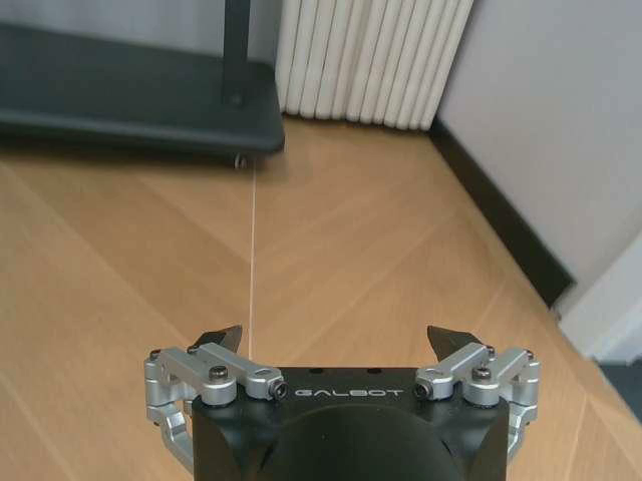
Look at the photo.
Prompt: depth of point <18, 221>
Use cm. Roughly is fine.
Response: Looks like 51cm.

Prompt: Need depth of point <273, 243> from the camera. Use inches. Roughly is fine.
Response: About 23in.

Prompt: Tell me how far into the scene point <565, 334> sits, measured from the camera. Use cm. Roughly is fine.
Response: Point <565, 334> sits about 54cm away.

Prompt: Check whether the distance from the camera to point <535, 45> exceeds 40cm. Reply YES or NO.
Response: YES

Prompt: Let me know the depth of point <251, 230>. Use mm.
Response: Around 586mm.

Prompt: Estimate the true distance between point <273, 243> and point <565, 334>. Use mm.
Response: My estimate is 428mm.

